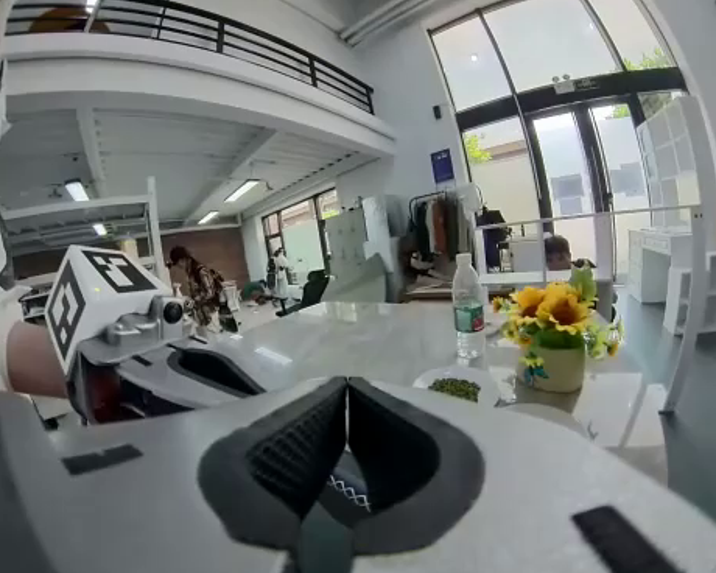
Next: depth of the spot at pixel (467, 55) minus depth of the spot at pixel (156, 262). Give it in m. Round it. Number only.
Answer: 1.2
Which is closer to the camera if you compare the spot at pixel (229, 175) and the spot at pixel (475, 360)?
Answer: spot at pixel (475, 360)
If I'm looking through this camera, how far away is the spot at pixel (413, 193) (m)? Round it. Number only.
Answer: 3.5
Guess how far the spot at pixel (537, 181) is from the lens. Give it in m. Round it. Number only.
Answer: 2.6
